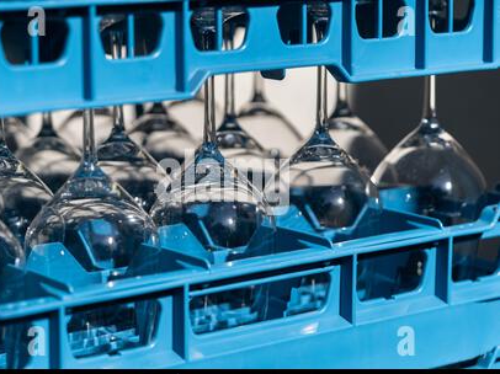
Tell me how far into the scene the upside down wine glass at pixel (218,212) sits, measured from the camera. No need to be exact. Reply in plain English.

The z-distance from the camera to the upside down wine glass at pixel (218,212) is 138 centimetres.

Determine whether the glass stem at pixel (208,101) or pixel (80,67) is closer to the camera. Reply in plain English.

Out of the glass stem at pixel (208,101) and pixel (80,67), closest to the camera is pixel (80,67).

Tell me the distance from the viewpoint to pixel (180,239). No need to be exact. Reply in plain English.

The distance from the camera to pixel (180,239) is 137 centimetres.

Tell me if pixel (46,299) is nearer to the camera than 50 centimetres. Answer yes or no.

No

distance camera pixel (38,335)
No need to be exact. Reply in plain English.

The camera sees pixel (38,335) at a depth of 125 centimetres.

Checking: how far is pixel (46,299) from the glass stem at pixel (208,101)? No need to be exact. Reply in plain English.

Pixel (46,299) and the glass stem at pixel (208,101) are 23 centimetres apart.

